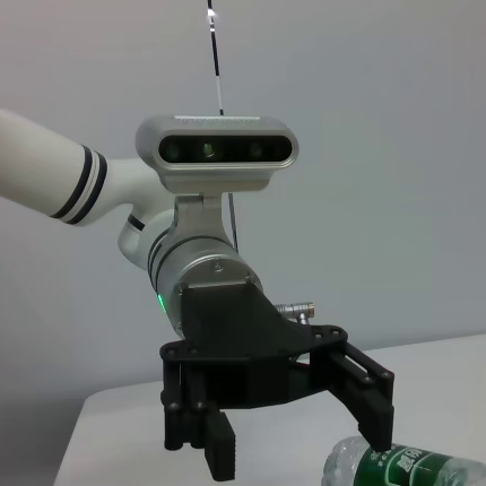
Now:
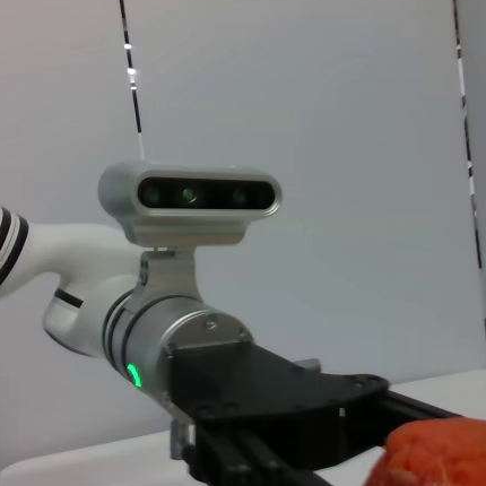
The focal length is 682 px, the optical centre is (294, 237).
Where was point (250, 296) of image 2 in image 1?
[317, 242]
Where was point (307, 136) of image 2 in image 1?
[383, 82]
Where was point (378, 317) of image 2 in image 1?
[443, 268]
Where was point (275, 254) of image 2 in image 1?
[344, 202]
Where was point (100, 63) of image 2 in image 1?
[180, 4]
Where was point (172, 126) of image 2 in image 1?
[248, 69]
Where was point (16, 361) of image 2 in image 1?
[95, 291]
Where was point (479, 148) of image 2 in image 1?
out of view
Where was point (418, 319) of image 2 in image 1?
[485, 272]
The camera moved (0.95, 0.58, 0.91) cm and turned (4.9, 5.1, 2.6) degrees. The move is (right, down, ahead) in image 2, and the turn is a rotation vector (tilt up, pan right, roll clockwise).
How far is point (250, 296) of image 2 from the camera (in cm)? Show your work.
In image 1: (317, 242)
Lens distortion: small
Corrected for the turn = (317, 242) rotated by (-4.9, -5.1, -2.6) degrees = (258, 301)
Shift in x = 258 - 250 = 8 px, too small to triangulate
Depth: about 82.4 cm
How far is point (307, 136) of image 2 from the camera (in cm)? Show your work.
In image 1: (383, 82)
Lens distortion: small
Corrected for the turn = (383, 82) rotated by (-4.9, -5.1, -2.6) degrees = (315, 141)
Shift in x = 315 - 307 = 8 px, too small to triangulate
Depth: about 83.0 cm
